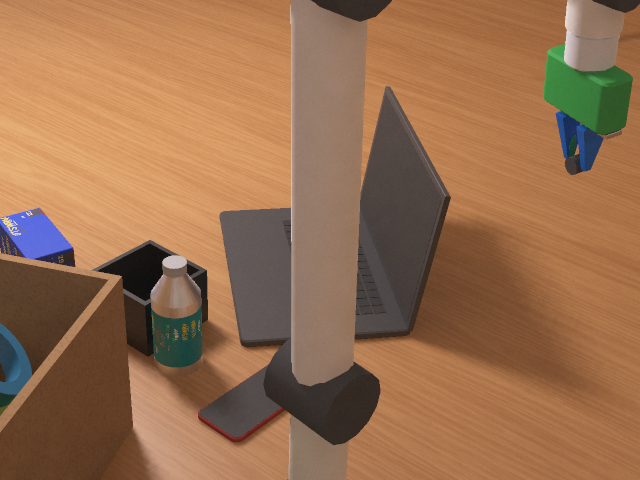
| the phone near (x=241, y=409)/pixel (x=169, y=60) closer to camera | phone near (x=241, y=409) |
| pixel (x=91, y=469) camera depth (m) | 1.15 |
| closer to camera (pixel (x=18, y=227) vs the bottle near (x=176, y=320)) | bottle near (x=176, y=320) |
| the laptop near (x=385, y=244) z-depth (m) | 1.54 |
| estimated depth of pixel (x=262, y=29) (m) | 2.40 |
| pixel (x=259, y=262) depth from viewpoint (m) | 1.55 |
